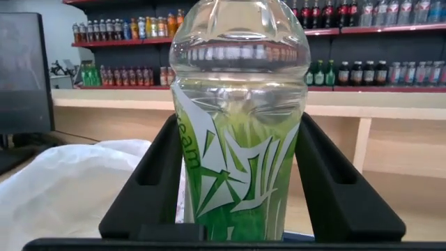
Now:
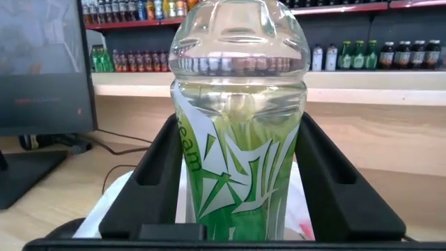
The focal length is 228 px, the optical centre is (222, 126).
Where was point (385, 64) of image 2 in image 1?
[342, 81]
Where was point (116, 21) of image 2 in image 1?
[103, 40]
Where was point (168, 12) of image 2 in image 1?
[151, 32]
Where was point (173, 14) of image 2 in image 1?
[154, 35]
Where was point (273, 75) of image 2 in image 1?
moved
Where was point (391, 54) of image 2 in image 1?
[347, 72]
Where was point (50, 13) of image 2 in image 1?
[21, 49]
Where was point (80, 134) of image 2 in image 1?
[49, 137]
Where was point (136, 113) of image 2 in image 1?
[91, 120]
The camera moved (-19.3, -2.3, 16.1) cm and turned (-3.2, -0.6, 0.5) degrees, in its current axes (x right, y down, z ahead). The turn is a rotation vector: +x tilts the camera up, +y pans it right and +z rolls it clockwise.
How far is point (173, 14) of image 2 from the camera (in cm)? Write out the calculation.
Match in image 1: (154, 35)
Lens distortion: small
With the camera's turn undone = (154, 35) rotated by (3.2, 0.6, -0.5) degrees = (154, 21)
Shift in x = 154 - 173 = -19 px
Pixels from centre = 154 - 222 = -68 px
Depth = (focal length · move right - pixels from centre · move ahead) / shift = (228 · (-19.3) - (-68) · 16.1) / (-19) = (-4400.4 - (-1094.8)) / (-19) = -3305.6 / (-19) = 174.0 cm
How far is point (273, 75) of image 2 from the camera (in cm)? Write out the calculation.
Match in image 1: it moved, so can't triangulate
Depth ≈ 8.8 cm
